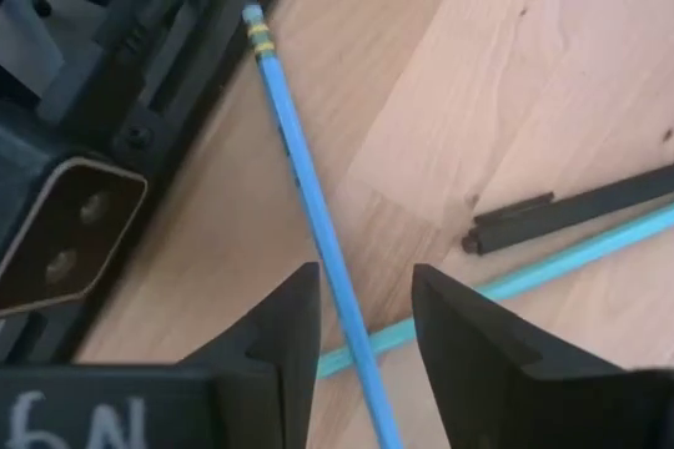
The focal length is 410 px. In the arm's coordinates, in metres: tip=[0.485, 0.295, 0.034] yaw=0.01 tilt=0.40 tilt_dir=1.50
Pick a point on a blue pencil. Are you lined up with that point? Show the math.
Blue pencil: pixel (346, 304)
Going straight down, the gripper lands at: (352, 280)
Error right in the image ≈ -0.002 m
Error up in the image ≈ -0.009 m
Image right, in the arm's axes = (cos(yaw), sin(yaw)) = (cos(0.01), sin(0.01)) = (1.000, 0.010)
Image up, in the arm's axes = (-sin(yaw), cos(yaw)) = (-0.010, 1.000)
Move = error right · image right + error up · image up = -0.002 · (1.000, 0.010) + (-0.009) · (-0.010, 1.000) = (-0.002, -0.009) m
New position = tip + move = (0.485, 0.295) + (-0.002, -0.009) = (0.483, 0.286) m
Length of the move = √((-0.002)² + (-0.009)²) = 0.009 m
Lined up (within 0.02 m)? 0.009 < 0.02, so yes
